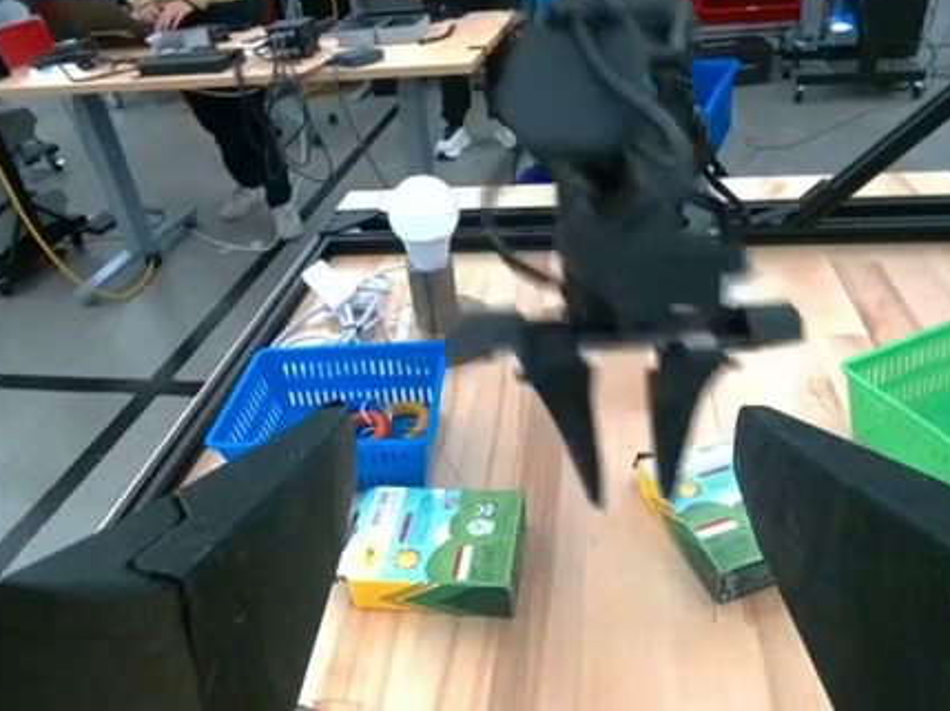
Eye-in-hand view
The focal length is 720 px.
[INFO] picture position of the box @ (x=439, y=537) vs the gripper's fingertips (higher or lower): lower
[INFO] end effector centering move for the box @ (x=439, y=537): left by 1.5 inches, then down by 8.3 inches
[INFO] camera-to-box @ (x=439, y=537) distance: 16.7 inches
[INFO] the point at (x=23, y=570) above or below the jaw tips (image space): below
